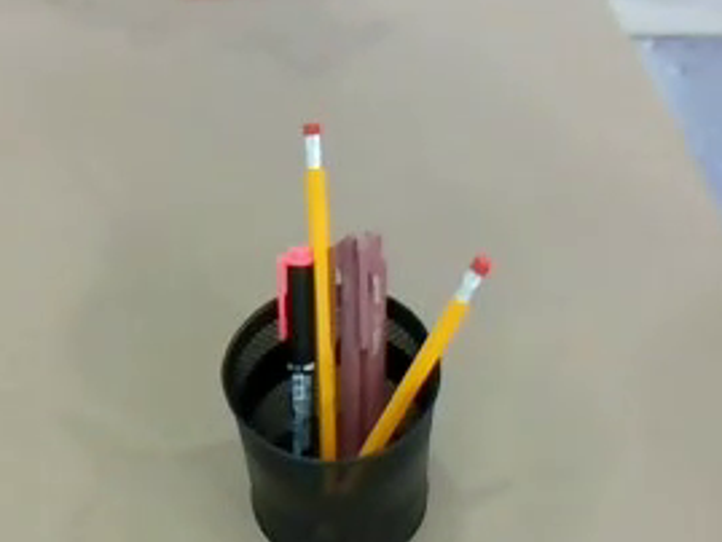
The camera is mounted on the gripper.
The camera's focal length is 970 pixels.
Question: Checking: how far is the surface at x=508, y=309 from the surface at x=92, y=210?
Answer: 24.8 cm

Question: how much deeper in the frame is the surface at x=92, y=210 than the surface at x=259, y=486
Answer: 16.7 cm

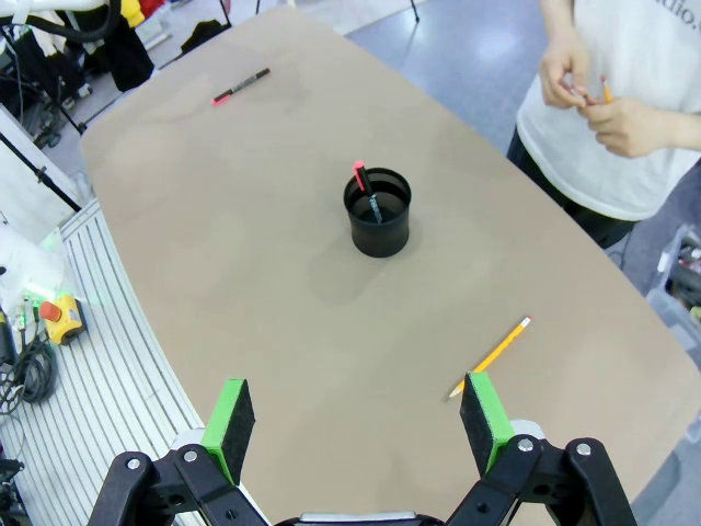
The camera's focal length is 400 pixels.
Question: Checking: how far is the surface at x=380, y=436 from the surface at x=485, y=237?
Answer: 30.8 cm

